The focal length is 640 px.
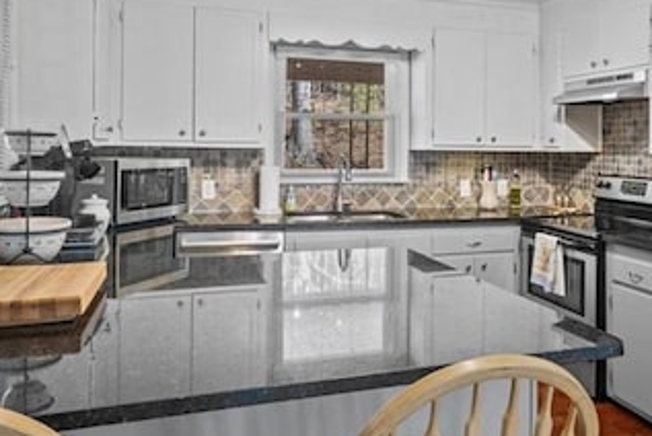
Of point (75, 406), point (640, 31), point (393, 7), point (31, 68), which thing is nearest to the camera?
point (75, 406)

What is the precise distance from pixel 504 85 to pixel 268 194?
174 cm

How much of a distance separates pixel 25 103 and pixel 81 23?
1.34ft

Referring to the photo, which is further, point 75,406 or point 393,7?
point 393,7

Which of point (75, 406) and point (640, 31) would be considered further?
point (640, 31)

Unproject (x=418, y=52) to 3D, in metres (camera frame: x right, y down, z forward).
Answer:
(0.63, -1.12, 4.21)

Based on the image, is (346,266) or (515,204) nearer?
(346,266)

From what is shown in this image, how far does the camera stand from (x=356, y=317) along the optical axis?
1495mm

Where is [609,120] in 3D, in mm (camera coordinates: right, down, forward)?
(1908, -653, 4119)

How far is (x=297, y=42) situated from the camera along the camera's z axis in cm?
395

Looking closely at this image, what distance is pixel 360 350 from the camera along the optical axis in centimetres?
127

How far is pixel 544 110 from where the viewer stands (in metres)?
4.24

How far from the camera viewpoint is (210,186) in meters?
4.08

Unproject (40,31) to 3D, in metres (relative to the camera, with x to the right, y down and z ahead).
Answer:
(-1.19, -0.79, 2.76)

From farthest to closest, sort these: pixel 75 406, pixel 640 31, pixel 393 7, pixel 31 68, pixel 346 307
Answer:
pixel 393 7 → pixel 640 31 → pixel 31 68 → pixel 346 307 → pixel 75 406

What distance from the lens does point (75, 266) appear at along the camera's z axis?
1.85 meters

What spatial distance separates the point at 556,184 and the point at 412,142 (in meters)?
1.23

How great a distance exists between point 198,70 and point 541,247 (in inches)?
87.6

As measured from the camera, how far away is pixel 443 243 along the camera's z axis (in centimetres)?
383

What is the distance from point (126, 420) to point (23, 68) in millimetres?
2162

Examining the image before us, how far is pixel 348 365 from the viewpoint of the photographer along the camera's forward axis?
1.20 meters

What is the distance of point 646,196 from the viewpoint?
350 centimetres

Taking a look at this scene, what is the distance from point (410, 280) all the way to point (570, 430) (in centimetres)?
81
